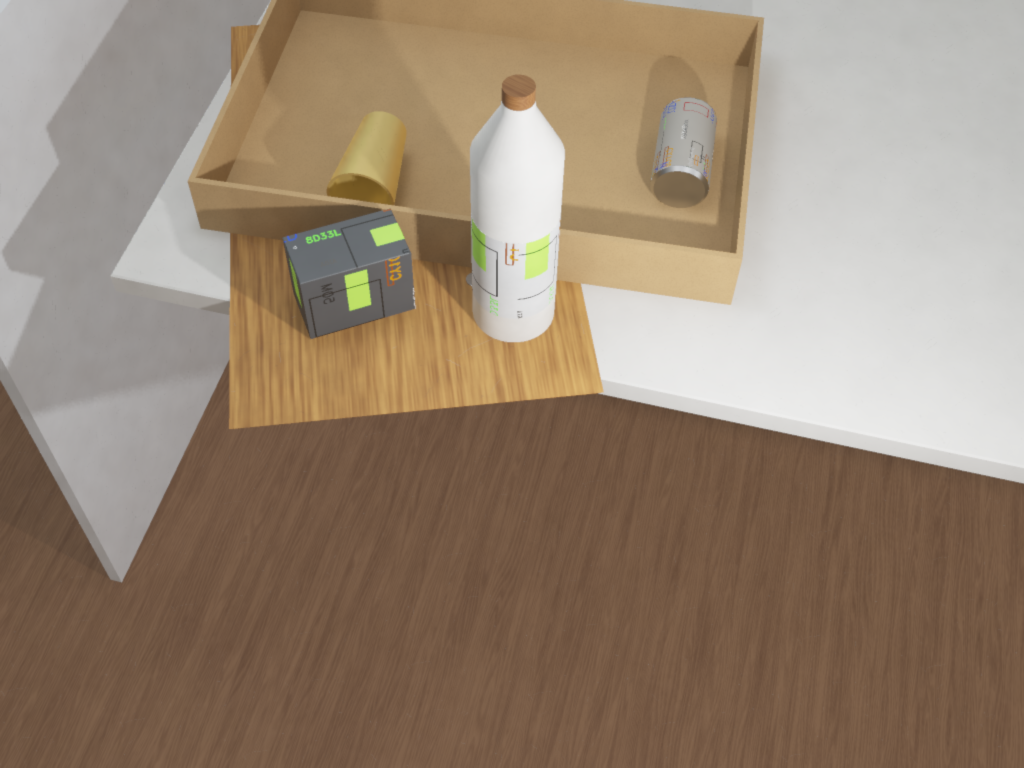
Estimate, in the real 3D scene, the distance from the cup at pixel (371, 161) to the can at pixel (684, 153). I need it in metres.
0.35 m

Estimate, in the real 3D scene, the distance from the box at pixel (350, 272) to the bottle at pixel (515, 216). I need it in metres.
0.20 m

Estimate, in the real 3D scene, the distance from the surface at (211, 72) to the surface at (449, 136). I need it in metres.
0.67 m

